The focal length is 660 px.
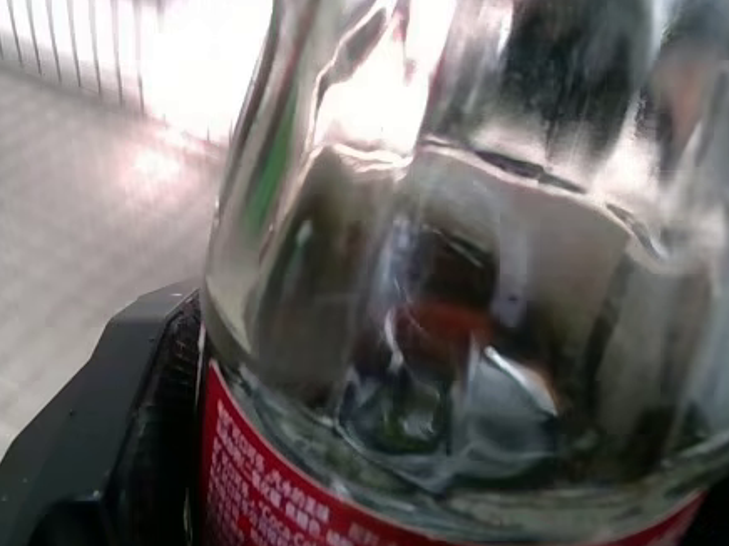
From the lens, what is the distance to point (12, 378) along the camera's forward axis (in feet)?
0.664

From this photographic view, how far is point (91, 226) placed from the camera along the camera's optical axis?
0.263m

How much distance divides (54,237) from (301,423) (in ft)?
0.749

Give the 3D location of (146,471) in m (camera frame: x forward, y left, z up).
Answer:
(0.064, 0.021, -0.019)

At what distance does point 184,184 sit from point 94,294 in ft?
0.264

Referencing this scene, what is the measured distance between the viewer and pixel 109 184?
11.26 inches

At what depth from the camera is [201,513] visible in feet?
0.225

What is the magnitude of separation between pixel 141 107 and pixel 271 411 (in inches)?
12.39

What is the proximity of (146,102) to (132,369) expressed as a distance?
11.96 inches

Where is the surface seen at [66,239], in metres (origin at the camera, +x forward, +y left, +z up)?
(0.253, 0.117, 0.013)

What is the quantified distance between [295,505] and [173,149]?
0.932ft

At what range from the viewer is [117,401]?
6.5cm

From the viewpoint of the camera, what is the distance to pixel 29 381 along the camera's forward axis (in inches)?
8.00

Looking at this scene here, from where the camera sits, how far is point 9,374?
20.3cm

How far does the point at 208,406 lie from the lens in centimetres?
6.4

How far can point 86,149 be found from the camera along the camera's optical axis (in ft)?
0.987

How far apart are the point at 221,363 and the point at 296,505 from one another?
0.57 inches

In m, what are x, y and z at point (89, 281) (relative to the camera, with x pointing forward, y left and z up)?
(0.240, 0.102, -0.003)
